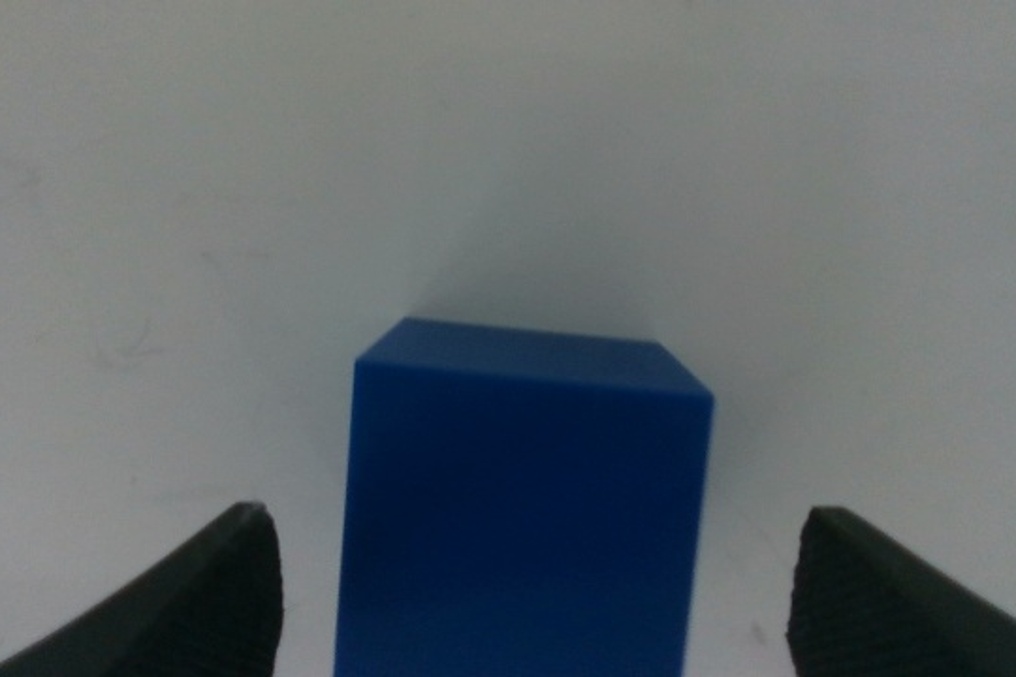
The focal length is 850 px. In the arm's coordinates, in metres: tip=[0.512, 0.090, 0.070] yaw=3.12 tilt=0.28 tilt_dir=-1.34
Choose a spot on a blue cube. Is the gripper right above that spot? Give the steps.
Blue cube: pixel (525, 493)
Spot straight below the gripper: (541, 520)
Offset right in the picture ≈ -0.003 m
Offset up in the picture ≈ 0.004 m
Picture right, in the arm's axes = (cos(yaw), sin(yaw)) = (cos(3.12), sin(3.12)) = (-1.000, 0.022)
Picture up, in the arm's axes = (-sin(yaw), cos(yaw)) = (-0.022, -1.000)
Move = offset right * picture right + offset up * picture up = -0.003 * (-1.000, 0.022) + 0.004 * (-0.022, -1.000) = (0.003, -0.004) m
New position = tip + move = (0.512, 0.090) + (0.003, -0.004) = (0.515, 0.086) m
Distance to move = sqrt(0.003^2 + (-0.004)^2) = 0.005 m
Lined up (within 0.02 m)? 0.005 < 0.02, so yes
